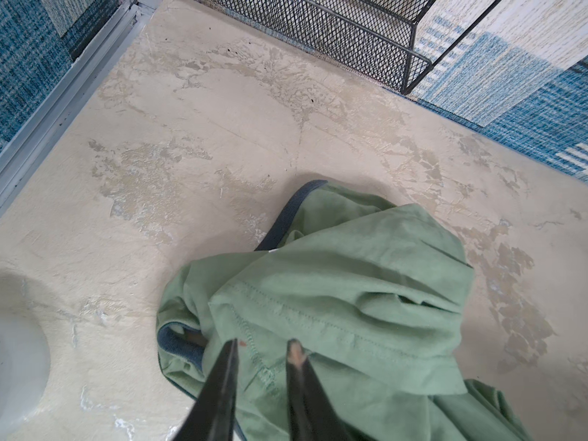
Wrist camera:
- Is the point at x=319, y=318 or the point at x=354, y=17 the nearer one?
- The point at x=319, y=318 sits closer.
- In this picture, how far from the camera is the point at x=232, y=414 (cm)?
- It's about 8.1 cm away.
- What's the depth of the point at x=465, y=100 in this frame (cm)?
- Estimated at 45.2 cm.
